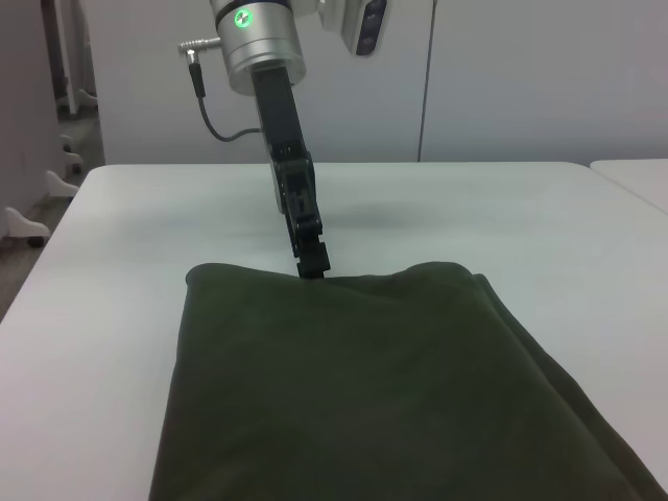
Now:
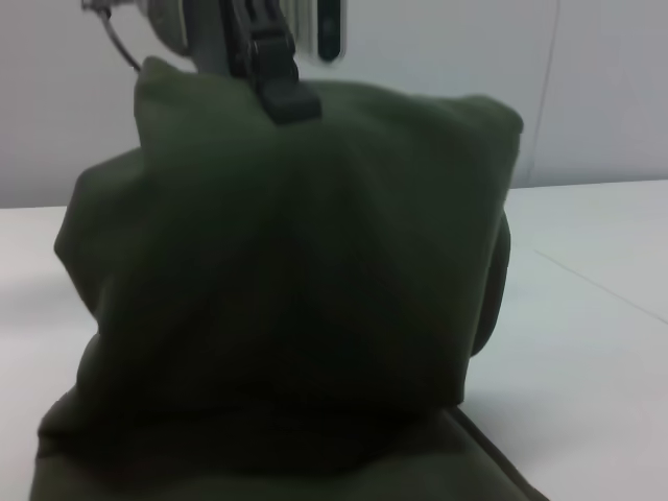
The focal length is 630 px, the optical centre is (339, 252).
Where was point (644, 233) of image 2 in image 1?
out of view
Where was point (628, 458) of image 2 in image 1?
out of view
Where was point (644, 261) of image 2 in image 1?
out of view
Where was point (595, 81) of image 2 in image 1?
out of view
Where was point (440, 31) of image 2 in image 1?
out of view
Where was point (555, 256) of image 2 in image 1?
out of view
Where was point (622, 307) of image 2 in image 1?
out of view
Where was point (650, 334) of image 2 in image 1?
out of view
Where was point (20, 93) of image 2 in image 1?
[155, 47]
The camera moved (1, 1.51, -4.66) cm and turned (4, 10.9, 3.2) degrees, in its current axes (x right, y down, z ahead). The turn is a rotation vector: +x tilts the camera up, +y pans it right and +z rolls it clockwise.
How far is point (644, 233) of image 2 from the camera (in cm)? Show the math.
Match in image 1: out of view, so can't triangulate
Depth by eye ≈ 77.8 cm
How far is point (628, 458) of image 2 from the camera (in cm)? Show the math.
Match in image 1: out of view, so can't triangulate
Depth by eye ≈ 35.7 cm
